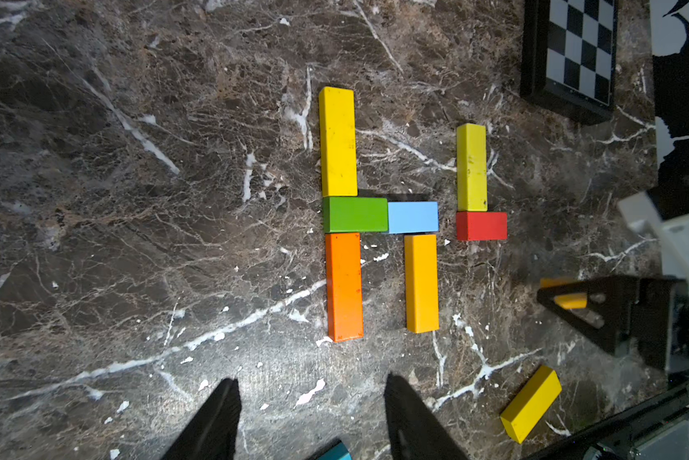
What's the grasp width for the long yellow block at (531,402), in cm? around 3.7 centimetres
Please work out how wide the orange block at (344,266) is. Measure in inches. around 1.3 inches
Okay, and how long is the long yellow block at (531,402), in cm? around 9.4 centimetres
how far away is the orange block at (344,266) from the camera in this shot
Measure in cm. around 24.8 centimetres
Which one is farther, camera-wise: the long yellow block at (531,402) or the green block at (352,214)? the long yellow block
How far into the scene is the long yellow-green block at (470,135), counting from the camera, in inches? around 11.9 inches
